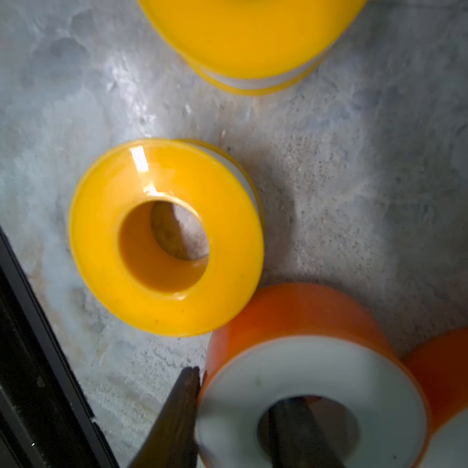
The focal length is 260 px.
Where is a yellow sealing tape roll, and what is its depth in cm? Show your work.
Location: (171, 296)
Edge pixels: (70, 237), (262, 237)
Span in pixels = 262 − 70 = 192 px
Actual span ≈ 5.7 cm
Depth = focal length × actual span / span in pixels = 260 × 5.7 / 192 = 7.7 cm
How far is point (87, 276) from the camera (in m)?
0.080
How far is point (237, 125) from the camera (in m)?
0.086
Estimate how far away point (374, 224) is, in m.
0.091
